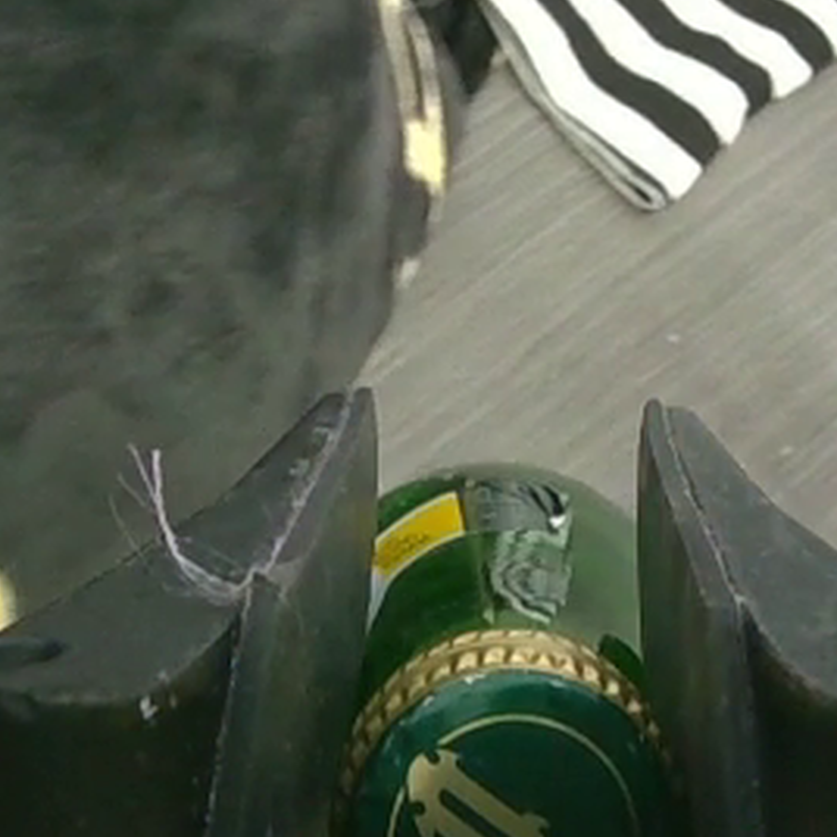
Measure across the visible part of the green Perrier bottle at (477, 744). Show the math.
Actual size ≈ 2.5 cm
Opposite edges: (351, 744), (660, 744)
Size in pixels = 660 − 351 = 309 px
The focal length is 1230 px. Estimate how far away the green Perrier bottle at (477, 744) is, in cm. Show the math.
Distance from the camera = focal length × actual size ÷ size in pixels = 1230 × 2.5 ÷ 309 = 10.0 cm
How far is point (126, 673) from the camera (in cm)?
6.9
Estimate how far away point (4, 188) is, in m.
0.215
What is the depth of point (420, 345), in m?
0.480
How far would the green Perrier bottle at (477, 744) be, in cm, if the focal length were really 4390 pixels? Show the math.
Distance from the camera = focal length × actual size ÷ size in pixels = 4390 × 2.5 ÷ 309 = 35.5 cm
